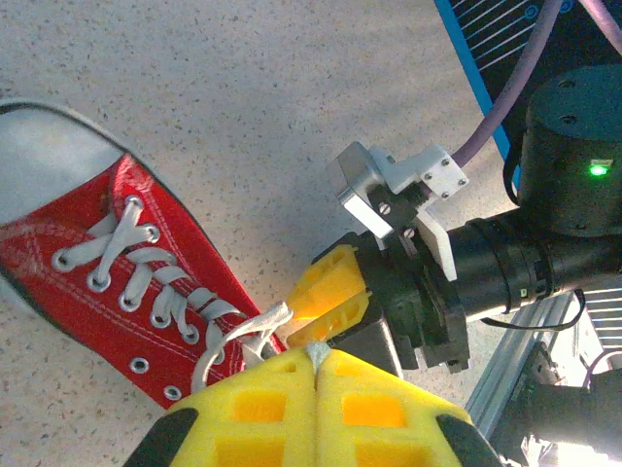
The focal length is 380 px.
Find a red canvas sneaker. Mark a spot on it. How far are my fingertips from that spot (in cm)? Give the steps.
Where the fingertips would meet: at (316, 372), depth ≈ 9.3 cm
Red canvas sneaker: at (104, 252), depth ≈ 17.1 cm
Forward = object depth - fingertip depth = 17.1 - 9.3 = 7.8 cm
Right of the fingertips ≈ -9.5 cm
Down from the fingertips ≈ -2.5 cm
Total distance = √(forward² + right² + down²) = √(7.8² + (-9.5)² + (-2.5)²) = 12.5 cm
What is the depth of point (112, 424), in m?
0.192
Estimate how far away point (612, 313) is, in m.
0.639
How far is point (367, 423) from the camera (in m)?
0.073
